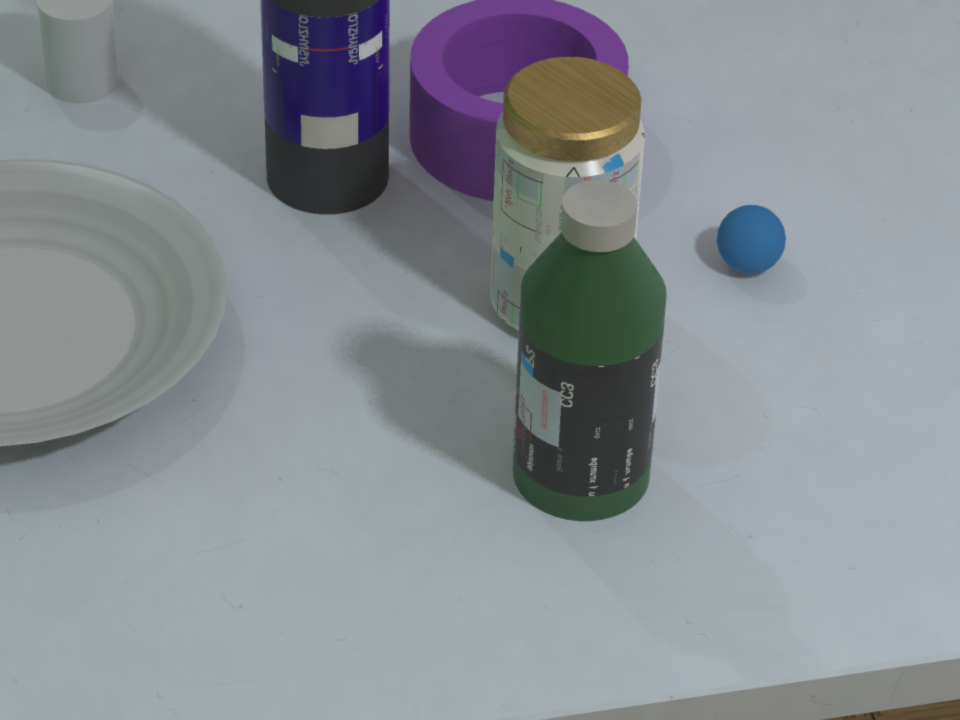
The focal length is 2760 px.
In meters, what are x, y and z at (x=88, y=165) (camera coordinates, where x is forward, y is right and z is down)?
(1.317, -0.187, -0.093)

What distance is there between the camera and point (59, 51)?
1.374 m

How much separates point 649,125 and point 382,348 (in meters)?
0.216

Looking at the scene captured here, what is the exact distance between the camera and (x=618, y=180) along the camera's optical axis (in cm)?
120.6

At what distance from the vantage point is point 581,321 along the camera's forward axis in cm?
111.1

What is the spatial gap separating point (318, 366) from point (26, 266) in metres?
0.152

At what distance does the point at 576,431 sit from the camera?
1.147 meters

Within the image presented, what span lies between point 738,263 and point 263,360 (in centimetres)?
22.7

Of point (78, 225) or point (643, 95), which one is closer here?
point (78, 225)

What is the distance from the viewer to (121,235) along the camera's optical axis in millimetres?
1299

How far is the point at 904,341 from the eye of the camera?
4.179 ft

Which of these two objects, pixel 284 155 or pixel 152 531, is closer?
pixel 152 531

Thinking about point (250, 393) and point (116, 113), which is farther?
point (116, 113)

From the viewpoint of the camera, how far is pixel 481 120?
1.313 metres

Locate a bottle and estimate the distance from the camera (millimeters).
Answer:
[588, 361], 1120 millimeters

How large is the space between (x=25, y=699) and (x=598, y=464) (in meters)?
0.255

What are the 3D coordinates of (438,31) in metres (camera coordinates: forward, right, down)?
(1.365, -0.021, -0.162)

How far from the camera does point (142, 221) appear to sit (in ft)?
4.259
